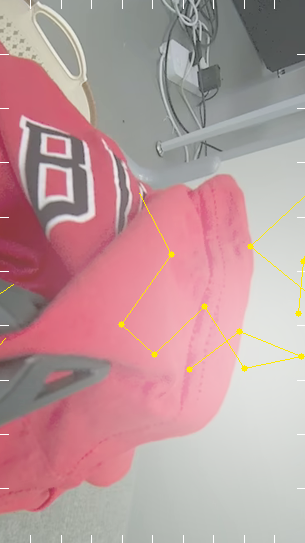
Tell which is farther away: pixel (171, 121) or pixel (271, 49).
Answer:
pixel (271, 49)
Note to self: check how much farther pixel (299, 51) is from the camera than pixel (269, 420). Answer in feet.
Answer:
4.2 feet
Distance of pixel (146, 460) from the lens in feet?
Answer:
2.1 feet
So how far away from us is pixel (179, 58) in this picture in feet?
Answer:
5.1 feet
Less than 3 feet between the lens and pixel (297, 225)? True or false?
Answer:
true
